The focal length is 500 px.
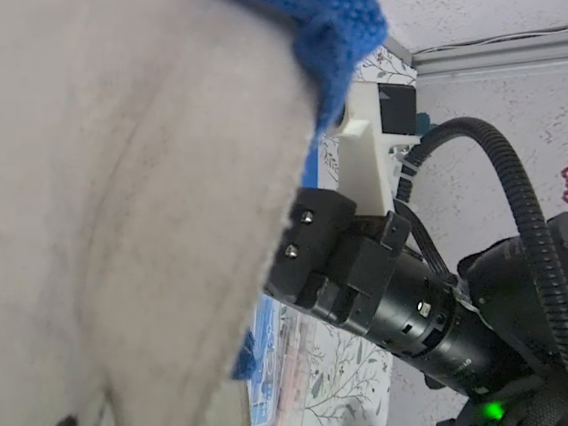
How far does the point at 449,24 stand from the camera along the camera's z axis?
0.84m

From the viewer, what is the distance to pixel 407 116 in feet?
1.11

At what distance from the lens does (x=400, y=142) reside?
33.8cm

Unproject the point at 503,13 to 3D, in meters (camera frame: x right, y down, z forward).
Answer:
(0.278, -0.259, 0.808)

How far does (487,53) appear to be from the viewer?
90.2 centimetres

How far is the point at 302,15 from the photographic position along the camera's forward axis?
0.289 feet

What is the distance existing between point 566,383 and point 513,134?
0.64m

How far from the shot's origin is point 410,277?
32.0 centimetres

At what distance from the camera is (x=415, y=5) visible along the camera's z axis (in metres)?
0.79

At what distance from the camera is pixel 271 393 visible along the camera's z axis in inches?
24.44

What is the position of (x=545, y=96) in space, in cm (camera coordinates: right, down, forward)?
(35.0, -16.4, 88.8)

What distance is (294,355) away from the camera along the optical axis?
2.173ft

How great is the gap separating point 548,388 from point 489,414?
3.2 cm

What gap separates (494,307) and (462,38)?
652 mm

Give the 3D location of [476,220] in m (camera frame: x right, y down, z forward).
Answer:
(0.269, 0.004, 0.924)
